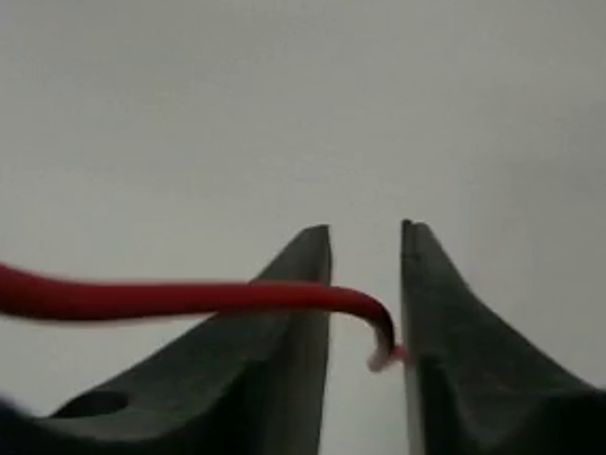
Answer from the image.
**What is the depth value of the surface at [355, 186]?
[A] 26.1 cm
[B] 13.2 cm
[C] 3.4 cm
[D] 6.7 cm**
[A]

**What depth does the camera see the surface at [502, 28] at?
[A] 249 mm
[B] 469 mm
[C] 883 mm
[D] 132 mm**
[A]

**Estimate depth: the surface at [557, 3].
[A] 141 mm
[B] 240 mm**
[B]

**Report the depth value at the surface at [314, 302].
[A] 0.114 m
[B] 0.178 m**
[A]

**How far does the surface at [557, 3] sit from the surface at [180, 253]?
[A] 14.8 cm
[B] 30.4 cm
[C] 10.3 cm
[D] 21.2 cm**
[A]

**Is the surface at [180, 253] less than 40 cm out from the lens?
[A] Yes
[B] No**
[A]

